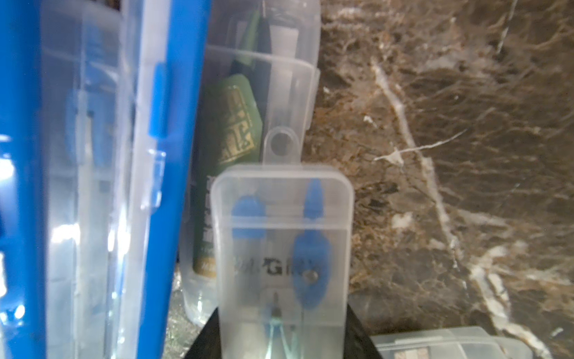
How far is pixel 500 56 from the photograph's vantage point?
0.086 meters

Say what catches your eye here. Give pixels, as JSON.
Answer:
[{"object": "blue compass", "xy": [311, 255]}]

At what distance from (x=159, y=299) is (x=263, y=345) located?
0.035m

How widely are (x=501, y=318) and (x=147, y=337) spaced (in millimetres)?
147

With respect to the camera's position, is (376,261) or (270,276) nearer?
(270,276)

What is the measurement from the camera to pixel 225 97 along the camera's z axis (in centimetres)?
7.6

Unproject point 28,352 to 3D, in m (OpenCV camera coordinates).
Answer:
(-0.086, 0.054, 0.074)

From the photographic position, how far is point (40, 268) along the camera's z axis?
0.068 m

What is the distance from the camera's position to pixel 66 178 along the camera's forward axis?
0.211 feet

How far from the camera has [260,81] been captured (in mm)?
78

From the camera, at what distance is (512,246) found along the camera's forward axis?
10.0cm

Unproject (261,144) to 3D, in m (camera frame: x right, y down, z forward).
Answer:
(-0.009, -0.011, 0.080)

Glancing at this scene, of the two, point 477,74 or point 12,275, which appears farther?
point 477,74

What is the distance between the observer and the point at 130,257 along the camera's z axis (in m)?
0.063

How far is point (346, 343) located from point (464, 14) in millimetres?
111

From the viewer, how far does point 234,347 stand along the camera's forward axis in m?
0.073

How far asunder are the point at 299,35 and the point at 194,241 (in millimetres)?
79
